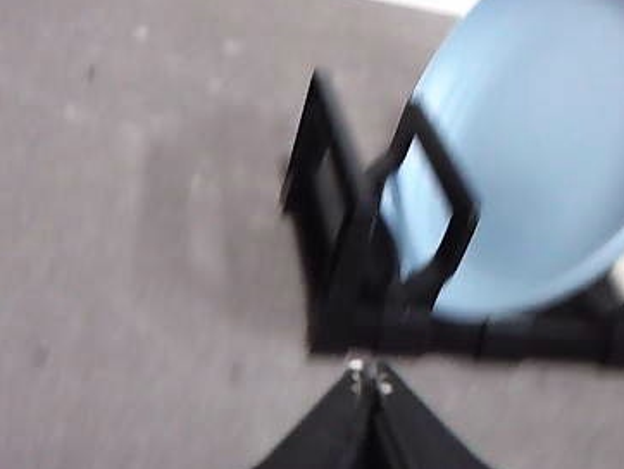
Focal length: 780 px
How far away from the viewer does the surface at x=30, y=62 sit?
495mm

What's the range from the camera to the surface at x=166, y=249?
372mm

What's the depth to the surface at x=45, y=335?
310mm

Find the distance between the surface at x=412, y=62 and the camera.
667mm

Find the distance between the surface at x=574, y=400 and the camera.
351mm

